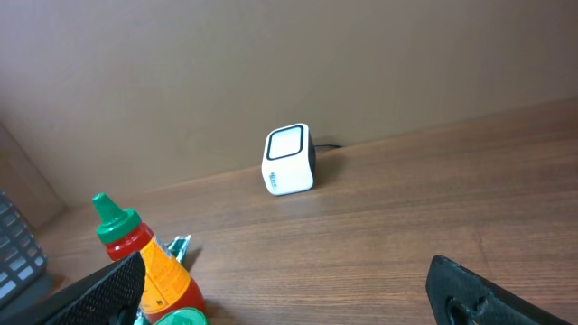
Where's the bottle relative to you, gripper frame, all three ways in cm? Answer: left: 12.2 / down: 18.5 / forward: 15.0
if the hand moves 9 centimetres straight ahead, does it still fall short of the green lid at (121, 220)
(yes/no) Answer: yes
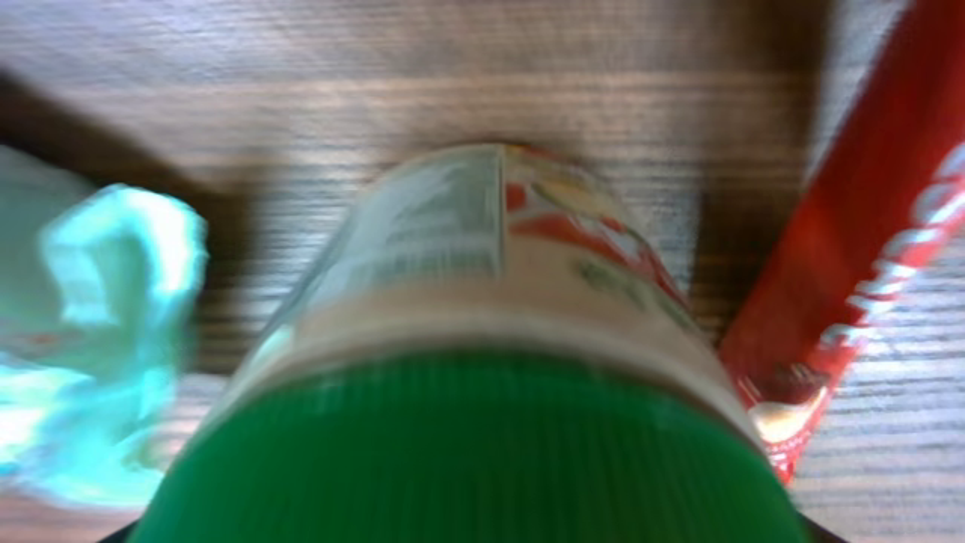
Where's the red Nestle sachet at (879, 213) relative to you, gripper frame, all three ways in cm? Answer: right: 5.5 / up: 5.1 / back: 0.9
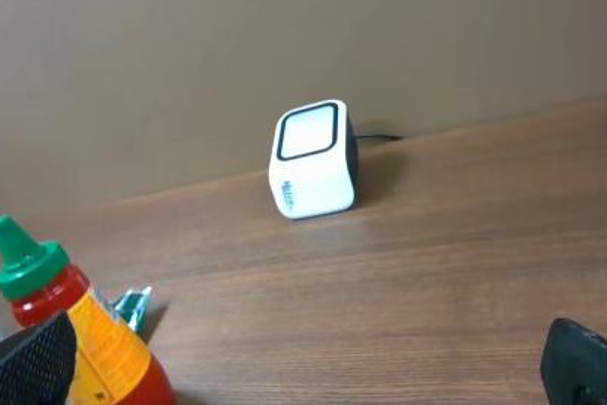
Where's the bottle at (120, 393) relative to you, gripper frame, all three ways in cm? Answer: left: 12.2 / down: 19.2 / forward: 14.7
